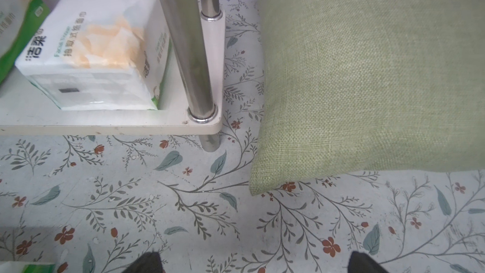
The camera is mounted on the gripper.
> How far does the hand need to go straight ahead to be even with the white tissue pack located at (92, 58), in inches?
about 4.2in
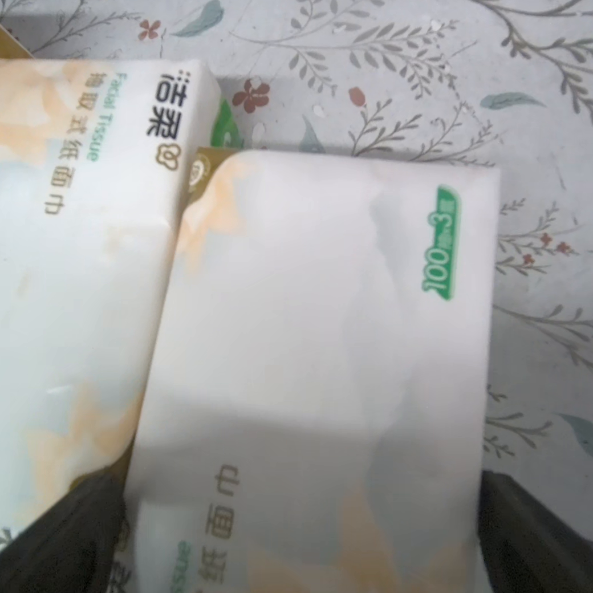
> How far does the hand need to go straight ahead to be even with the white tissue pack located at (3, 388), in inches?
about 0.7in
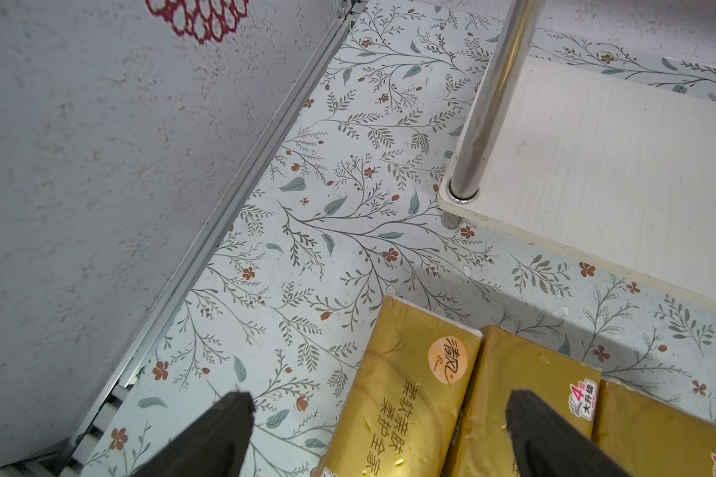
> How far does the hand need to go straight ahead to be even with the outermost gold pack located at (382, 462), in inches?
about 1.8in
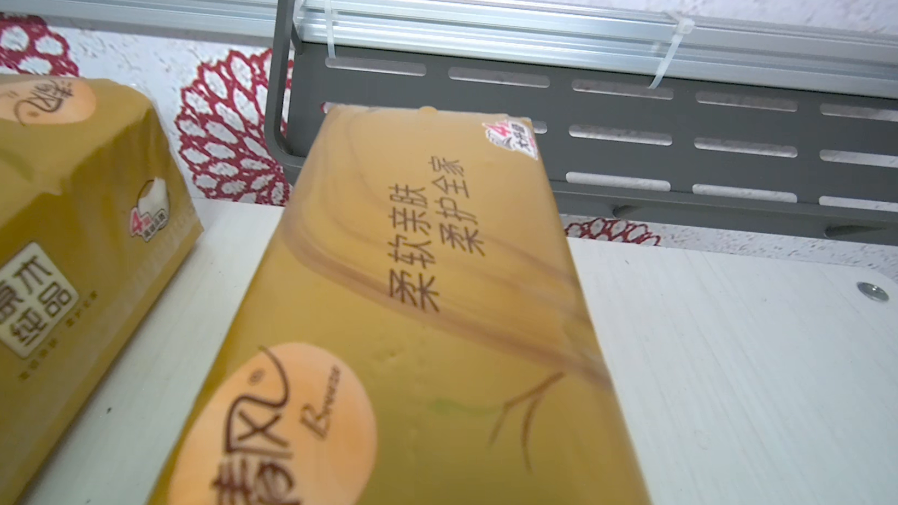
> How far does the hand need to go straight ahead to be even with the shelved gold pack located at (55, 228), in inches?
about 1.9in
